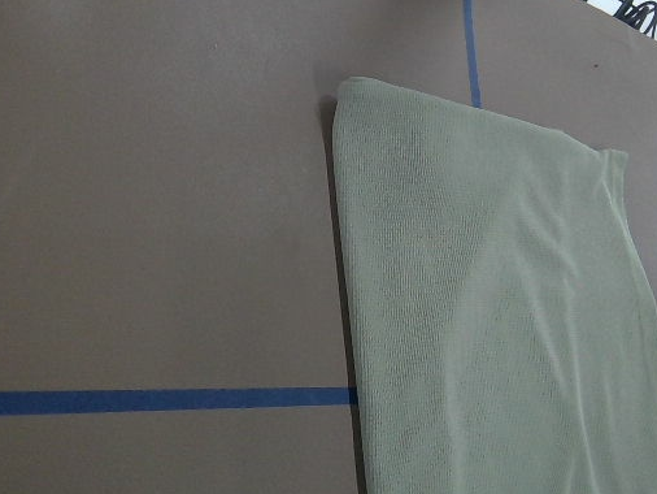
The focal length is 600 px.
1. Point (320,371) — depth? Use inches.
About 13.8 in.
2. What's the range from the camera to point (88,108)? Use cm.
About 31.5 cm.
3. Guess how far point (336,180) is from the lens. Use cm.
About 39.1 cm.
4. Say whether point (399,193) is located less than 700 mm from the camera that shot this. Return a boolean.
True
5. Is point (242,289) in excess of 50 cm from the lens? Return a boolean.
False
